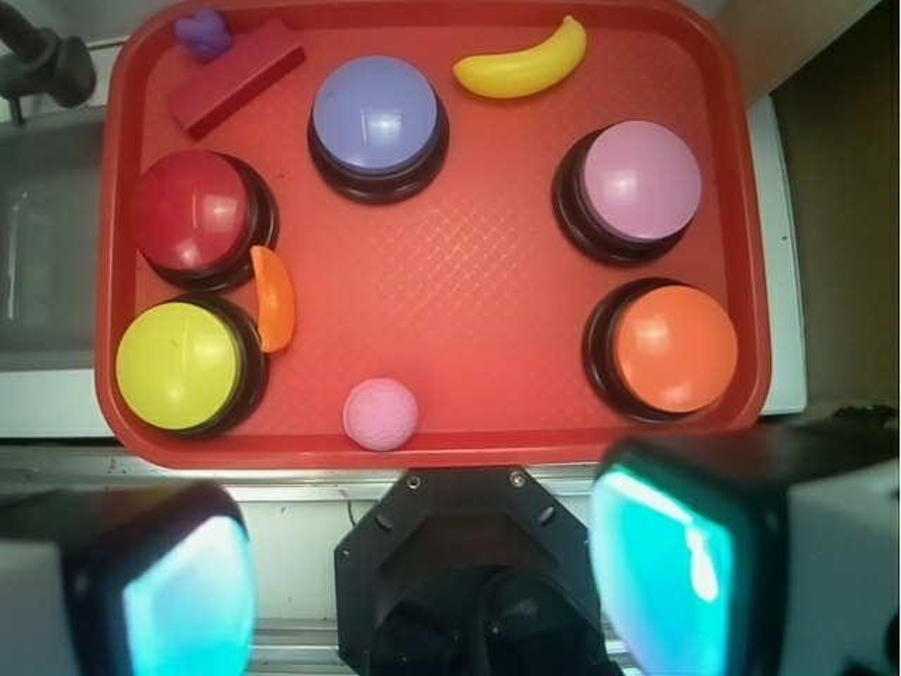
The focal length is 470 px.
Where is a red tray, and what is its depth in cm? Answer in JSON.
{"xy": [455, 292], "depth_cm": 28.4}
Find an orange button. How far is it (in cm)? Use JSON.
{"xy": [673, 338], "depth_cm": 25.0}
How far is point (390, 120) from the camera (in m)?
0.255
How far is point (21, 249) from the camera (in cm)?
30.0
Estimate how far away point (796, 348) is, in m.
0.294
